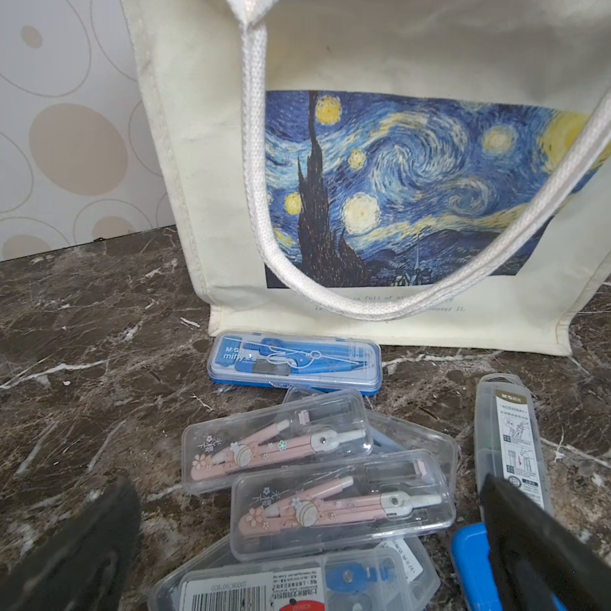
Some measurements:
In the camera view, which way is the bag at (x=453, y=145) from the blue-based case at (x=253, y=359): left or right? right
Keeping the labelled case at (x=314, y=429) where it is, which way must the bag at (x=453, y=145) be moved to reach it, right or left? left
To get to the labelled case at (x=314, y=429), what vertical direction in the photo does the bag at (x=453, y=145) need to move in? down
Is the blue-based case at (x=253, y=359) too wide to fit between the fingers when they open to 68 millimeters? no
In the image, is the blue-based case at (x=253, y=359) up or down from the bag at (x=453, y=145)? down
